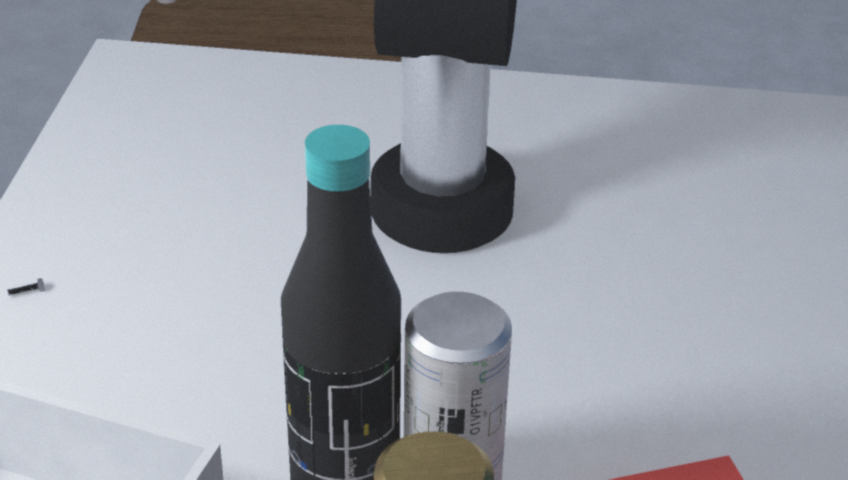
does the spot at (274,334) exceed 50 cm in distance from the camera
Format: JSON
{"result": true}
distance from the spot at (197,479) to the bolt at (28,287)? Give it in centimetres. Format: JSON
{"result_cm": 27.2}
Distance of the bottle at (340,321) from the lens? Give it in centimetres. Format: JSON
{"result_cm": 71.9}
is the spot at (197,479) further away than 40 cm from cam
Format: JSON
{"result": true}
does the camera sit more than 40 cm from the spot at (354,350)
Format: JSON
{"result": true}
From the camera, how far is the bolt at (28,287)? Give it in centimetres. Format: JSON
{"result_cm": 96.1}
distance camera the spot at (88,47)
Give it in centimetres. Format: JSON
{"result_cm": 276.4}
